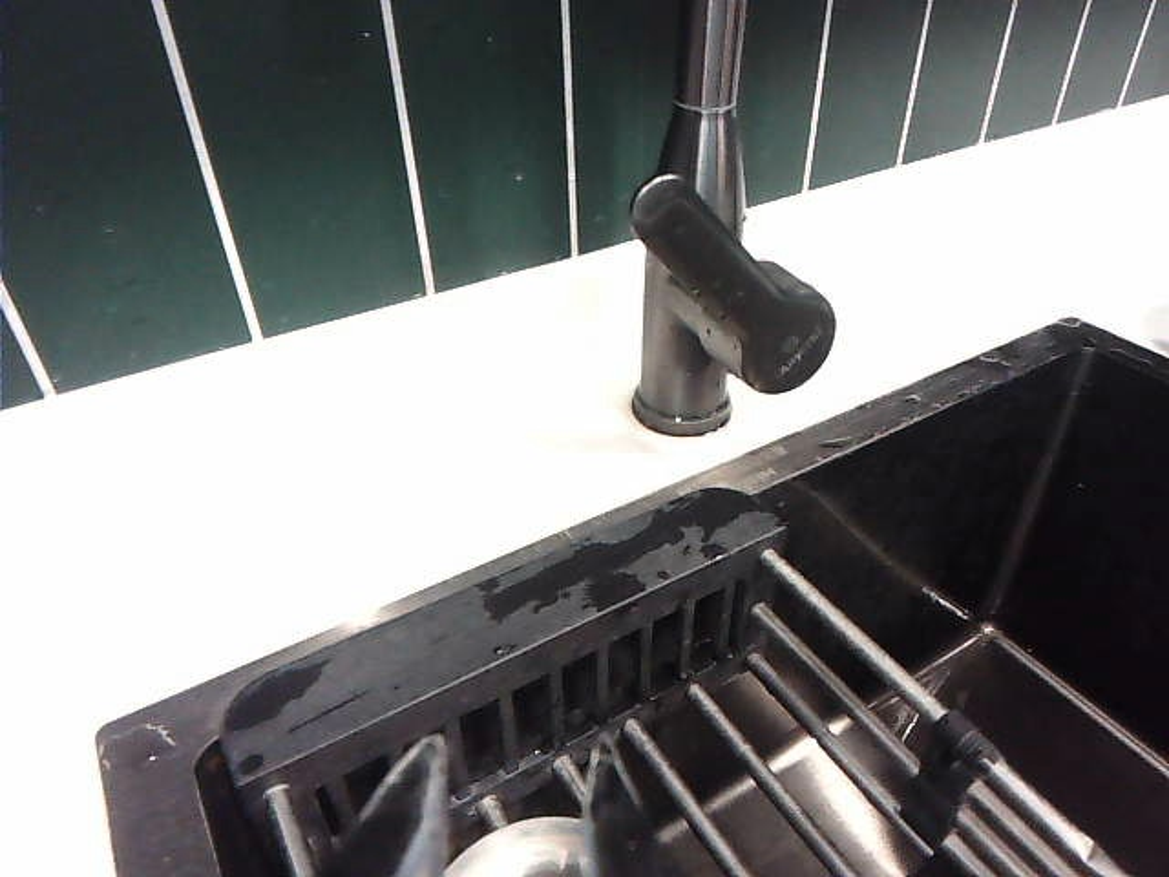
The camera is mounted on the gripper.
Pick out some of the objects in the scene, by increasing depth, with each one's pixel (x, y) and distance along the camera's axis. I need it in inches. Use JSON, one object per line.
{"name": "black kitchen faucet", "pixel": [713, 309], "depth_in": 11.2}
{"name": "black sink", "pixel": [998, 521], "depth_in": 19.0}

